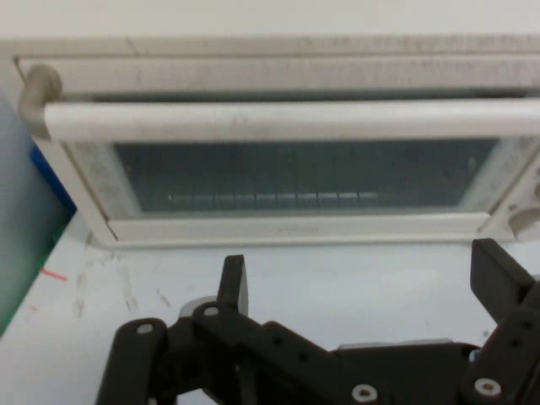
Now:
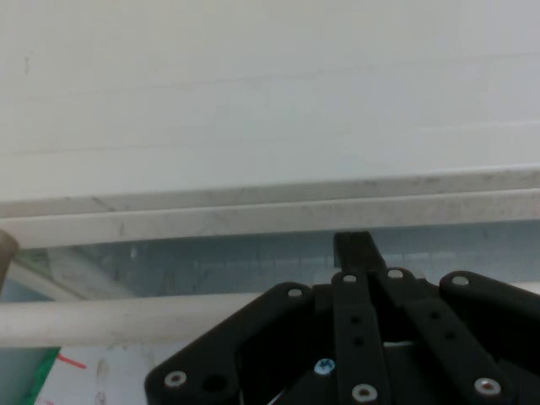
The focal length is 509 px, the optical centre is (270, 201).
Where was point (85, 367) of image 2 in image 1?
[66, 279]
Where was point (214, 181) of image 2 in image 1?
[214, 37]
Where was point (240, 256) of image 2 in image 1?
[206, 193]
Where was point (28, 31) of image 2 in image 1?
out of view
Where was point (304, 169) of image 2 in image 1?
[270, 33]
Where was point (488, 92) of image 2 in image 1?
out of view
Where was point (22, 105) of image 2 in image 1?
out of view
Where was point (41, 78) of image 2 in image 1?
out of view
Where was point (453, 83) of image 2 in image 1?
out of view
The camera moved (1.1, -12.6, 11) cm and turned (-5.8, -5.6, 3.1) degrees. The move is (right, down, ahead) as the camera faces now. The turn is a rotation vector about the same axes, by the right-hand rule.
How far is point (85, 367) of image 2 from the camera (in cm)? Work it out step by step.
Match in image 1: (66, 279)
Lens distortion: small
With the camera's turn undone = (66, 279) rotated by (5.8, 5.6, -3.1) degrees = (127, 234)
Disparity in y = 234 - 367 = -133 px
Pixels from centre = 234 - 201 = 33 px
Depth = (focal length * move down - pixels from centre * move ahead) / disparity = (509 * (-12.6) - 33 * 11) / (-133) = (-6413.4 - 363) / (-133) = -6776.4 / (-133) = 51.0 cm
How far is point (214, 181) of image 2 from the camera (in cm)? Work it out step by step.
Match in image 1: (214, 37)
Lens distortion: small
With the camera's turn undone = (214, 37) rotated by (5.8, 5.6, -3.1) degrees = (252, -19)
Disparity in y = -19 - 181 = -200 px
Pixels from centre = -19 - 201 = -220 px
Depth = (focal length * move down - pixels from centre * move ahead) / disparity = (509 * (-12.6) - (-220) * 11) / (-200) = (-6413.4 - (-2420)) / (-200) = -3993.4 / (-200) = 20.0 cm
